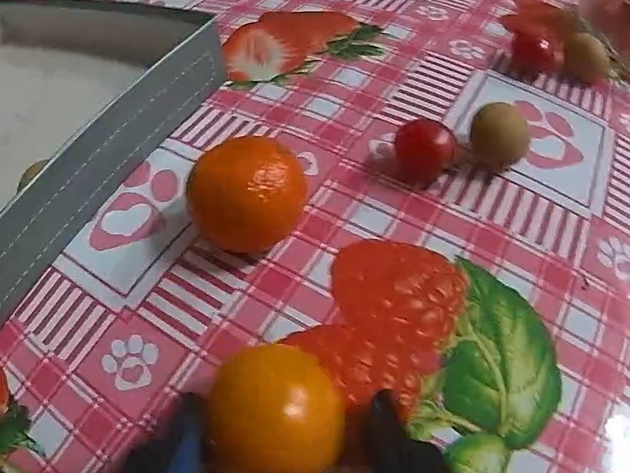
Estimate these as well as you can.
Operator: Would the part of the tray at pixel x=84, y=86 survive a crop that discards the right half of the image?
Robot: yes
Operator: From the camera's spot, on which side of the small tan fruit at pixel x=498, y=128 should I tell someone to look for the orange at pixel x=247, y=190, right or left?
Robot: left
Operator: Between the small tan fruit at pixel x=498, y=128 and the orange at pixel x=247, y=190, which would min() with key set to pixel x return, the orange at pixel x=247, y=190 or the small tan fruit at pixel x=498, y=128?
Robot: the orange
